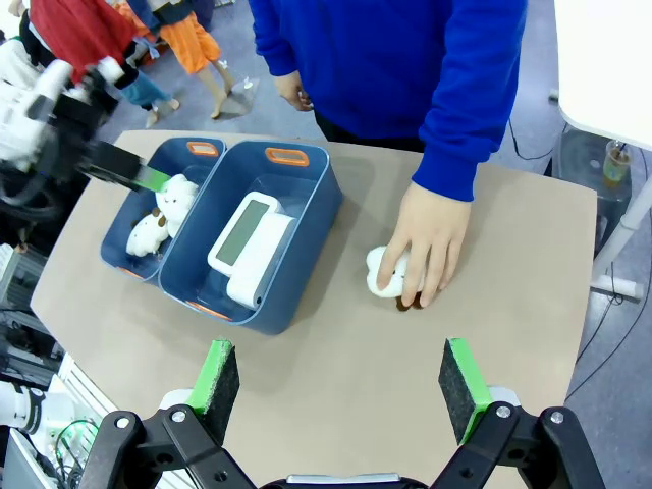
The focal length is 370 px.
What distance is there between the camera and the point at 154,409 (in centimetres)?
53.4

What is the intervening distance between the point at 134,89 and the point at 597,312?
315.4cm

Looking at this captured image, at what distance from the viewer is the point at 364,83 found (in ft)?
1.84

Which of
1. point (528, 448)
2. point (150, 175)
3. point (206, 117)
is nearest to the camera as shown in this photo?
point (528, 448)

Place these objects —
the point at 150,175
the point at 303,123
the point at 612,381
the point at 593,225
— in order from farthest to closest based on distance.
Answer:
the point at 303,123
the point at 612,381
the point at 593,225
the point at 150,175

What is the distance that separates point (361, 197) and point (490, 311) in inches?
10.32

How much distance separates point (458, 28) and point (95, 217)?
908 mm

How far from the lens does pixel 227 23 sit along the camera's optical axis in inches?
120.86

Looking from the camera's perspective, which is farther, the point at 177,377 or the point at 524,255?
the point at 177,377

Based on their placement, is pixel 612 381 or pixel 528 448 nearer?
pixel 528 448

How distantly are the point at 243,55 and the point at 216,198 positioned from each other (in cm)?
254.6

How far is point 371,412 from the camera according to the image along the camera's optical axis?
1.415 feet

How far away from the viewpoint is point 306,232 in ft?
1.60

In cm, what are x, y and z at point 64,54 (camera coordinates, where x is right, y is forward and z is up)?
(-181.4, 183.6, 136.2)

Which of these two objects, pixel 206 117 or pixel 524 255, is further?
pixel 206 117

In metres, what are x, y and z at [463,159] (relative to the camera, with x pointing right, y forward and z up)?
(0.158, 0.403, 0.107)

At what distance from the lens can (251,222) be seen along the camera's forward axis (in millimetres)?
550

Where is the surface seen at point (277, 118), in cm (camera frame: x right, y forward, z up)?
(-29.3, 209.1, 78.6)

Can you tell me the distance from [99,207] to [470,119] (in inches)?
35.09

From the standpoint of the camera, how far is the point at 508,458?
9.0cm

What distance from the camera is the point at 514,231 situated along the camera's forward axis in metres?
0.47

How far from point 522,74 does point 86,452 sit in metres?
2.41

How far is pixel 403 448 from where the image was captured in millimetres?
399
